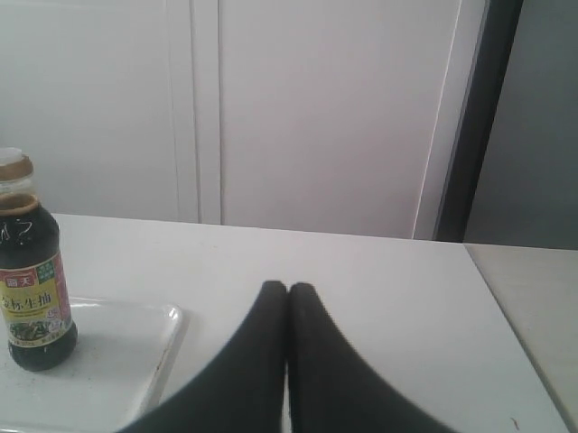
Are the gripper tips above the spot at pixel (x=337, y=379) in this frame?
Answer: Yes.
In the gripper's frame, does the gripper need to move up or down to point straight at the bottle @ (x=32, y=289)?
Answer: Move the gripper down.
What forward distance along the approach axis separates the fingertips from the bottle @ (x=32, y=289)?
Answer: It's 27.8 cm.
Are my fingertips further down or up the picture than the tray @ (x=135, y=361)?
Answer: The fingertips are further up in the picture.
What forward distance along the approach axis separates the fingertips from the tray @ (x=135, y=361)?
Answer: It's 30.4 cm.
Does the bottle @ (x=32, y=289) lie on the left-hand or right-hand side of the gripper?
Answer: My answer: left.
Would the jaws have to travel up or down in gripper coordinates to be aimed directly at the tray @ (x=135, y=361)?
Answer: Move the gripper down.
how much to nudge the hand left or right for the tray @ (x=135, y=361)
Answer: 16.5 cm left, more or less.
